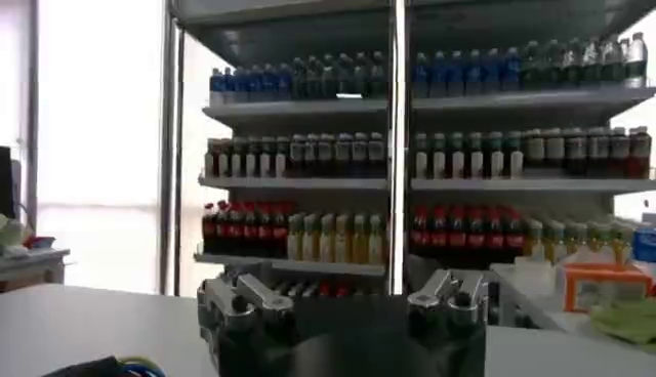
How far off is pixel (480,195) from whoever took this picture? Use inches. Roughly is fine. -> 64 in
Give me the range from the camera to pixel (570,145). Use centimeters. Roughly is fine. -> 130 cm
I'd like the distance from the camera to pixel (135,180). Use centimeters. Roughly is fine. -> 244 cm
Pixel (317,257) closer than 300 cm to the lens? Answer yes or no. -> yes
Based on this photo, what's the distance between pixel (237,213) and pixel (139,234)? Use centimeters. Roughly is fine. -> 129 cm
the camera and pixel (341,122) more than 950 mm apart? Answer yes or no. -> yes
